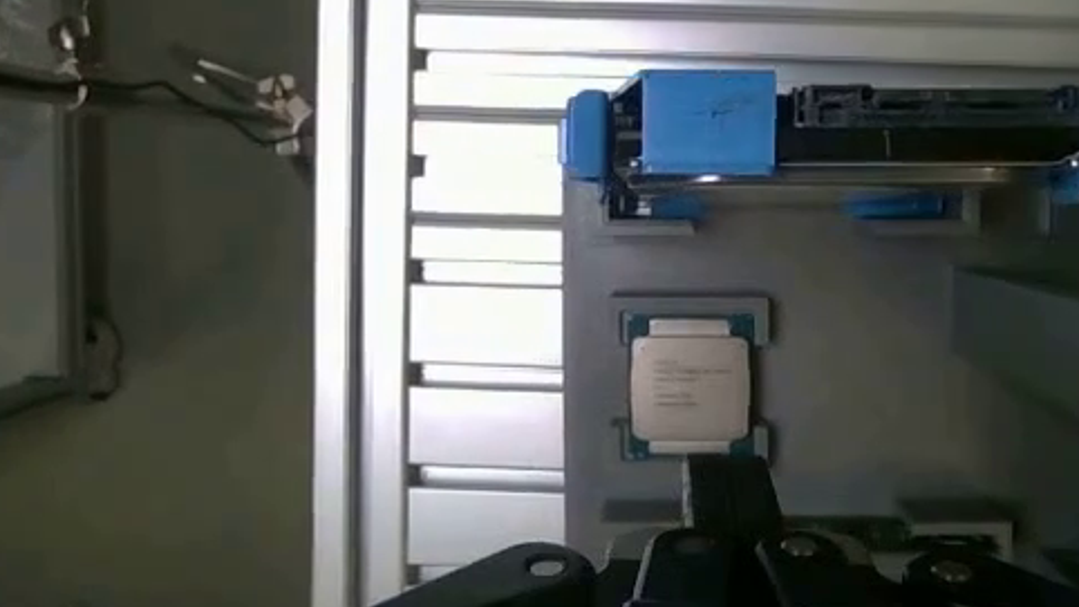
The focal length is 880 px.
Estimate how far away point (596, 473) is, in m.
0.331
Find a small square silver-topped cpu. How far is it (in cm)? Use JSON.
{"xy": [688, 381], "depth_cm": 31.5}
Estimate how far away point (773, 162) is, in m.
0.171
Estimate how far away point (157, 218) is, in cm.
116.7
